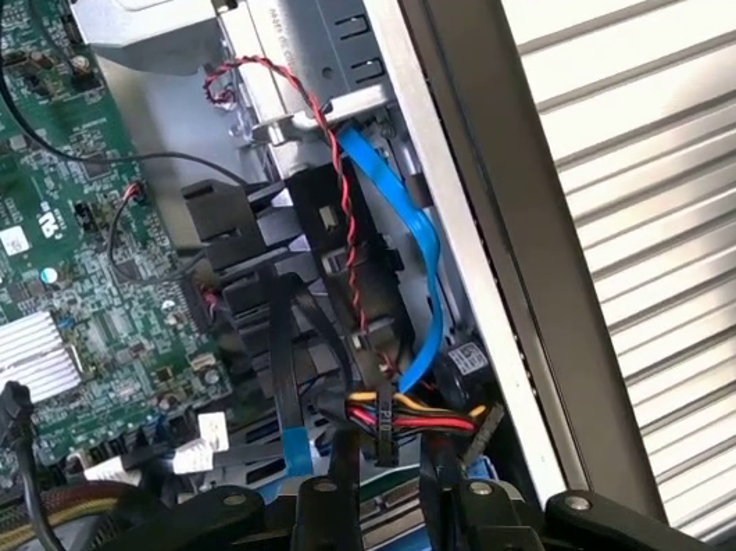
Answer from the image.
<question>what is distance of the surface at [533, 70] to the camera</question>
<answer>Around 14.8 inches.</answer>
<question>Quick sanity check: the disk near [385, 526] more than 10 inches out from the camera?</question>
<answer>No</answer>
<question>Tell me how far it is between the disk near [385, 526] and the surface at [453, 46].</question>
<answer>Just about 6.6 inches.</answer>
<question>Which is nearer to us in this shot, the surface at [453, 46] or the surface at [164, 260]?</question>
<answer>The surface at [453, 46] is the nearer one.</answer>
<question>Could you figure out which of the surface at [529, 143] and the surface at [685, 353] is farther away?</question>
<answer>The more distant is the surface at [685, 353].</answer>
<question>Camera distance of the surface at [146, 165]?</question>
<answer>Roughly 12.1 inches from the viewpoint.</answer>
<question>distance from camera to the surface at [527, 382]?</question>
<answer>Close to 7.4 inches.</answer>
